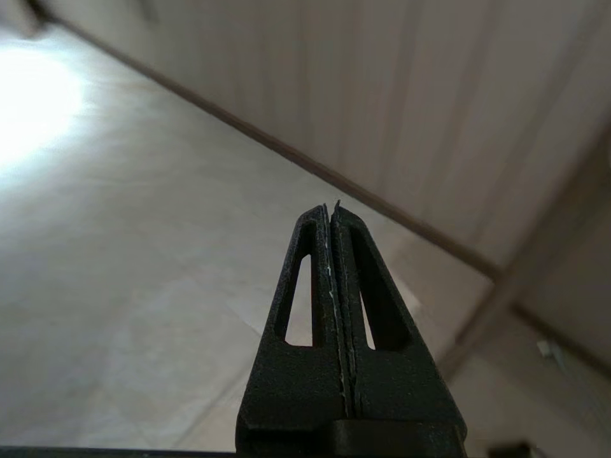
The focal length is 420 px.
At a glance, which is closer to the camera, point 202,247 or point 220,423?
point 220,423

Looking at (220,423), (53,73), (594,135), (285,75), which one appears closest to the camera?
(594,135)

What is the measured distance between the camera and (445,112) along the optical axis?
2.508 feet

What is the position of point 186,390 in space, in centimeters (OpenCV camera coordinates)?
(-24.7, 33.7, 84.4)

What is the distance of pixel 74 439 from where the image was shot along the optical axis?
806 millimetres

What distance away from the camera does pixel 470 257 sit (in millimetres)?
976

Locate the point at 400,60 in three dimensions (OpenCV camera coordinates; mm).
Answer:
(171, -307, 758)

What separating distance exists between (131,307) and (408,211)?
0.707 metres

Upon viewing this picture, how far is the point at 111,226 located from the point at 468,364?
3.094ft

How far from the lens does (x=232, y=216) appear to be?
1103mm

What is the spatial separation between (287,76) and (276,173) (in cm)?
27.5

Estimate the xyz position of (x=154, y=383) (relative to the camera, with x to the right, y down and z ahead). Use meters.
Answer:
(-0.319, 0.327, 0.858)

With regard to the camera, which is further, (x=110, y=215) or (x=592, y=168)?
(x=110, y=215)

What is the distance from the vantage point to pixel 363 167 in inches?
40.86

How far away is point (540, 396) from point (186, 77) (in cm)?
130.6

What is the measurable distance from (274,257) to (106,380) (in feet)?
1.507

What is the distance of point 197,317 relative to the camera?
93.8 cm

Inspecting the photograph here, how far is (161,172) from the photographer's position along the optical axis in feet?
3.988

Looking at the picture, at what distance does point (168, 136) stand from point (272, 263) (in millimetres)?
593

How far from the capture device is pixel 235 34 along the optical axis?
1037 millimetres

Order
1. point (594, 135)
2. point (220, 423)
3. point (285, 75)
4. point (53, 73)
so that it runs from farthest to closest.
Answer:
point (53, 73) → point (285, 75) → point (220, 423) → point (594, 135)

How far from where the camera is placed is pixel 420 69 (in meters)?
0.742

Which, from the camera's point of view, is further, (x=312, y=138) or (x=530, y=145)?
(x=312, y=138)
